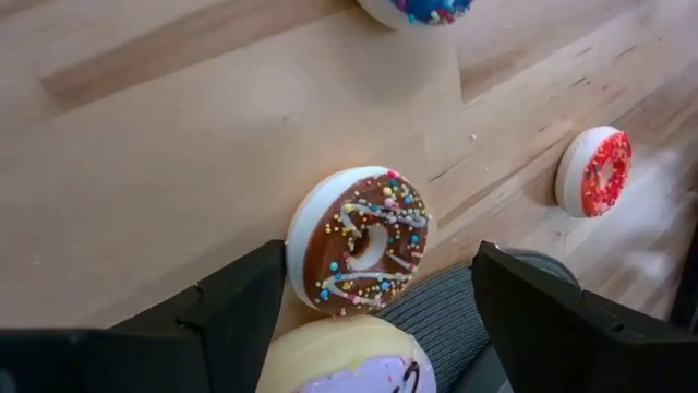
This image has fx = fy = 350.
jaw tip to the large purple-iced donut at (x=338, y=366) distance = 0.03m
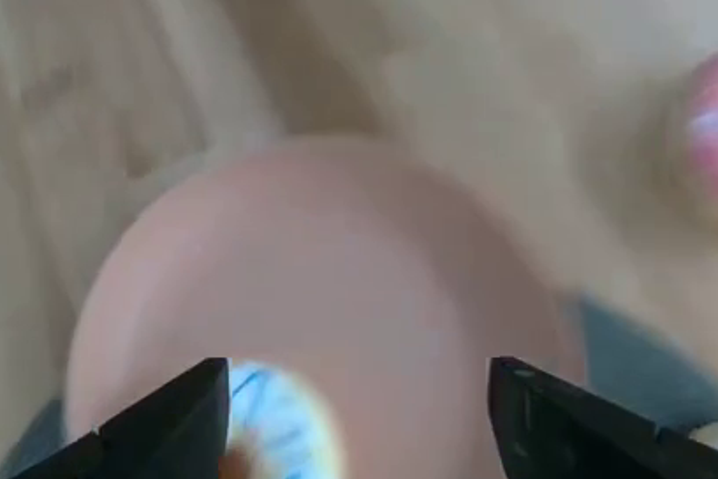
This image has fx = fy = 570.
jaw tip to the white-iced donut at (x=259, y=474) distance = 0.11m
